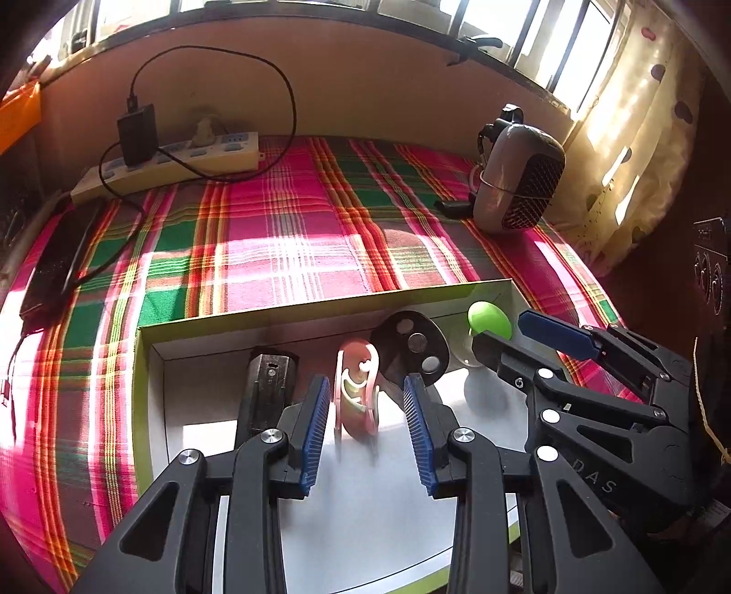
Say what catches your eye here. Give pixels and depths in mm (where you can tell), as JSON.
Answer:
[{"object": "power strip", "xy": [221, 159], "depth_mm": 245}, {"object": "dotted curtain", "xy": [640, 136]}, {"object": "plugged-in charger", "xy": [136, 133]}]

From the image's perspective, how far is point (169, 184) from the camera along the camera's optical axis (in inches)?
9.33

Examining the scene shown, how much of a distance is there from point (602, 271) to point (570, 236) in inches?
6.71

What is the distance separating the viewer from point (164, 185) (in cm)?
23.5

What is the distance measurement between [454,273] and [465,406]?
120 millimetres

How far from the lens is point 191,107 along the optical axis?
25.9 centimetres

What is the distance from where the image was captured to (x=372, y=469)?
129 millimetres

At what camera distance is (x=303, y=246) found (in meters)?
0.214

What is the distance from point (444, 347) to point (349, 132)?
1.281 ft

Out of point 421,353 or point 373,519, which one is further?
point 421,353

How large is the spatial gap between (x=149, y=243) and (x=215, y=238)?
6.5 centimetres

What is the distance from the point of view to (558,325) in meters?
0.143

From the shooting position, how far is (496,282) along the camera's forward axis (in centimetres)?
18.7

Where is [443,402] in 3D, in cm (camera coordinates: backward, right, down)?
(-16.1, 4.7, 5.6)

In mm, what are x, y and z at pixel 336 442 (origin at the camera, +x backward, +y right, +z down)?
(-134, -15, 68)

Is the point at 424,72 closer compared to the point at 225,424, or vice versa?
the point at 225,424

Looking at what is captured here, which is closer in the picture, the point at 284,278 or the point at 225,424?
the point at 225,424

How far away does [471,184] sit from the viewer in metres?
0.372
